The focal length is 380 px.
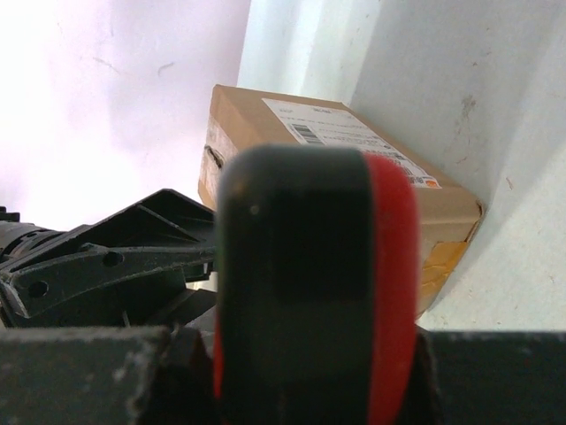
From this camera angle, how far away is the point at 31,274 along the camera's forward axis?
0.571ft

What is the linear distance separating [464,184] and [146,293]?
0.689ft

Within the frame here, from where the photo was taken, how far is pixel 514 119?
0.648 ft

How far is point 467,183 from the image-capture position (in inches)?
8.92

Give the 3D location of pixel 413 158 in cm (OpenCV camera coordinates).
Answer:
(9.0, -3.8, 25.8)

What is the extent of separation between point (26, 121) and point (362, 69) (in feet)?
2.034

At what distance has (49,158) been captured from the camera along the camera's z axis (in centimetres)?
72.5

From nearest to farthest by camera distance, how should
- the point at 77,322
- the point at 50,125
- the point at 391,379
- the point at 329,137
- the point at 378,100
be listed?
the point at 391,379 → the point at 77,322 → the point at 329,137 → the point at 378,100 → the point at 50,125

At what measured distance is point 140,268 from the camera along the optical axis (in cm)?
19.9

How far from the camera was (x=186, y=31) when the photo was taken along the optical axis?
0.670 meters

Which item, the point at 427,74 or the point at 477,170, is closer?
the point at 477,170

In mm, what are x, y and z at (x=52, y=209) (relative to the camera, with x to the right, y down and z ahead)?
(-461, -6, 785)

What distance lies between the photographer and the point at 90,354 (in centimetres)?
4.2

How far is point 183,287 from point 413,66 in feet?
0.745

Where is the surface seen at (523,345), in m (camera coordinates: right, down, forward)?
(0.027, 0.015, 0.040)

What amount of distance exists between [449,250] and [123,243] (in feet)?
0.617

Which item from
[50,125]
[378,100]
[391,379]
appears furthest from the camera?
[50,125]

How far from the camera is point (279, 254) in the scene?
45mm

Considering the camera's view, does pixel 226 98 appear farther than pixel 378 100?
No

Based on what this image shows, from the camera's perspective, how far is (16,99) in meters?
0.652

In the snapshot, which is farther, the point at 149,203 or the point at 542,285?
the point at 149,203

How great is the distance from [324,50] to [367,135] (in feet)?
0.530

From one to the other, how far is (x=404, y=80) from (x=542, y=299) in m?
0.176
